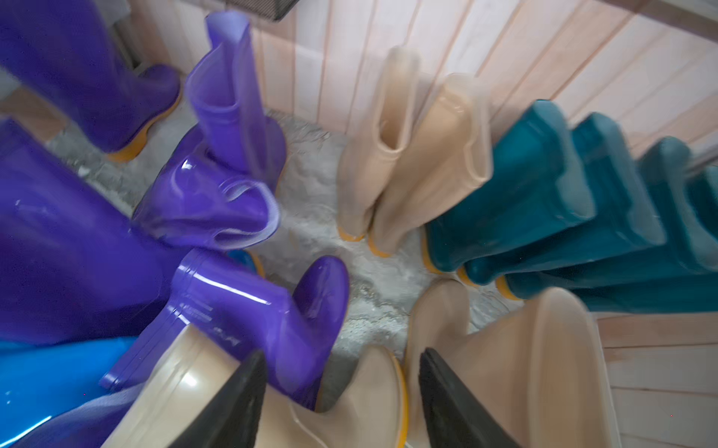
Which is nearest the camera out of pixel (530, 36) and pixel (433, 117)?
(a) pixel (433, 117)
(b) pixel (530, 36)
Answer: a
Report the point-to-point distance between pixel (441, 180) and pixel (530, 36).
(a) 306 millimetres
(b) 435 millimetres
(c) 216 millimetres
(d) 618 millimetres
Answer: a
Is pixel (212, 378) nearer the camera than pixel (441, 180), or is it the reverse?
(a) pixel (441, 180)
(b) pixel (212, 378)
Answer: b
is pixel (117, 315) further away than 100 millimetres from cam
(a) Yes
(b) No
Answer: a
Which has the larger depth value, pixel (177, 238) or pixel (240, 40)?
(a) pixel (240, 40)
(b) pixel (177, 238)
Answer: b
